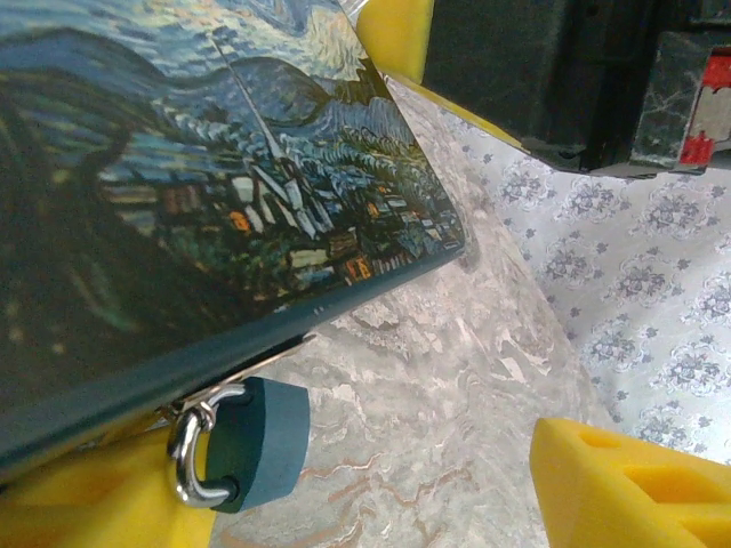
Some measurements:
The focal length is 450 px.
Q: In this view, is the padlock located at x=246, y=445 located to the right of the fingertips?
A: Nope.
Q: Straight-line check: does the silvery shackle located at x=189, y=457 lie more than 3 inches from the fingertips?
A: Nope.
